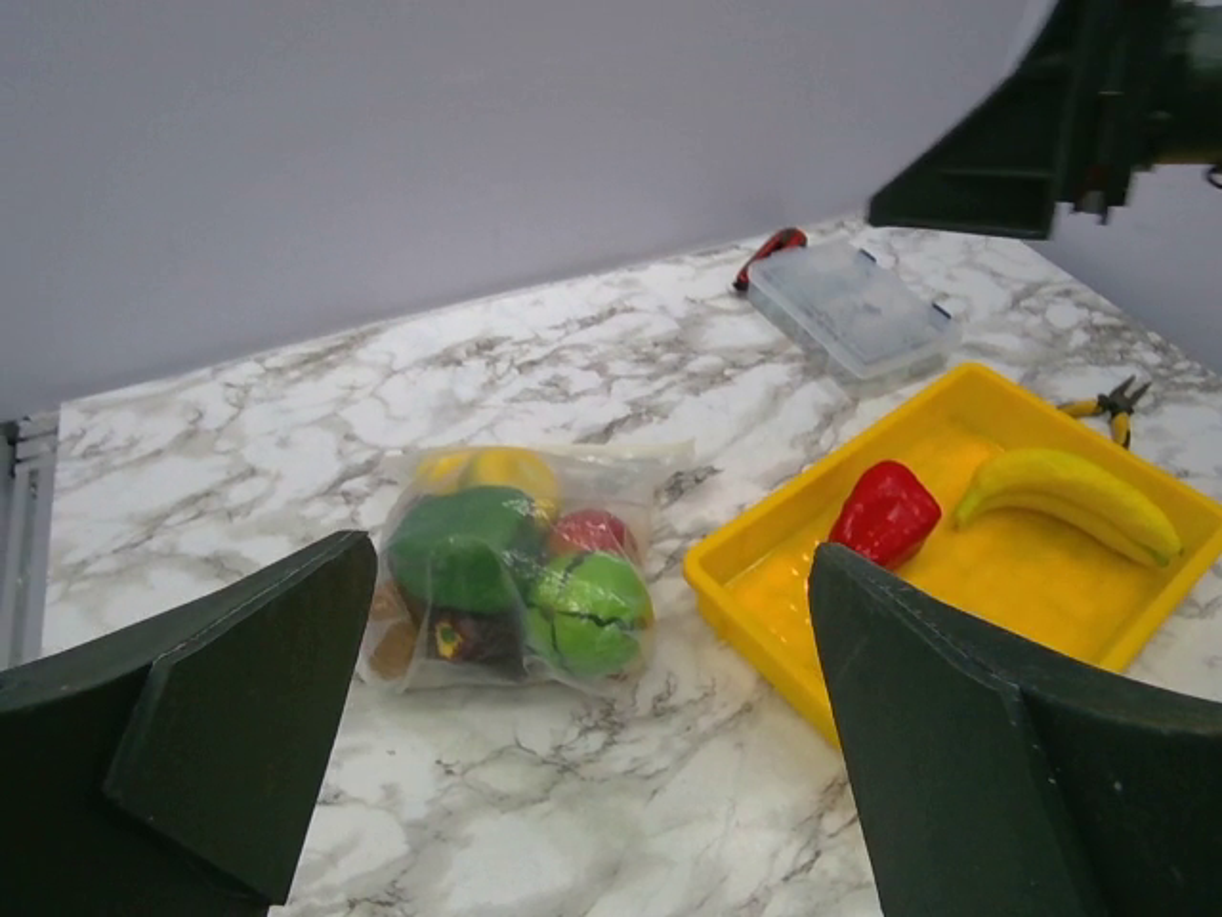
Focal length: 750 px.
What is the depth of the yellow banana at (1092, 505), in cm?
55.3
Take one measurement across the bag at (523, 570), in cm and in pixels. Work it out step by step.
Physical size ≈ 16.4 cm
Edge pixels: (522, 682), (525, 449)
Apparent size = √((525 − 522)² + (682 − 449)²) = 233 px
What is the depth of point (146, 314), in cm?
70.8
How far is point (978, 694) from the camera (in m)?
0.079
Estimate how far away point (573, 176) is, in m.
0.795
